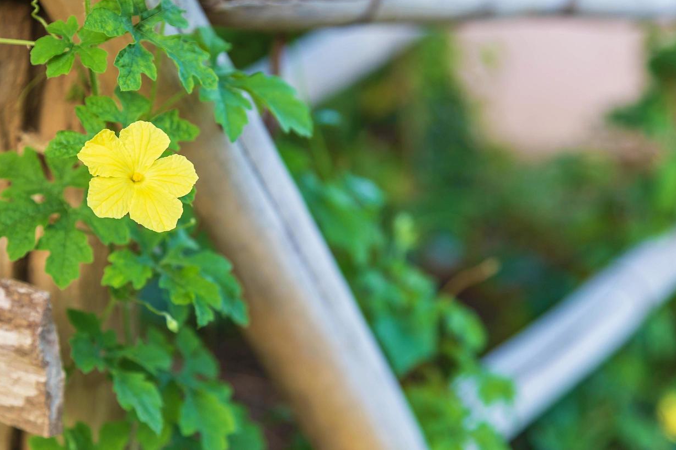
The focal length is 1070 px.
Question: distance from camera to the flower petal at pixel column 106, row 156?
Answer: Roughly 38.1 centimetres.

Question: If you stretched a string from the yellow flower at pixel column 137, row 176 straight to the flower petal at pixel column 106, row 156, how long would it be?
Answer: Somewhere around 1.3 centimetres.

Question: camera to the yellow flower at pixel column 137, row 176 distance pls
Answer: Maybe 38.3 centimetres.

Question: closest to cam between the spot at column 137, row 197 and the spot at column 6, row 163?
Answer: The spot at column 137, row 197 is in front.

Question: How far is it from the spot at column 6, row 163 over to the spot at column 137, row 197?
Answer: They're about 9.5 centimetres apart.

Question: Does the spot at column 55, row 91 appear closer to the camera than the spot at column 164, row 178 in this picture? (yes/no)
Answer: no

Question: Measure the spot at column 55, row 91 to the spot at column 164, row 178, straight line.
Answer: Just about 13.3 centimetres.

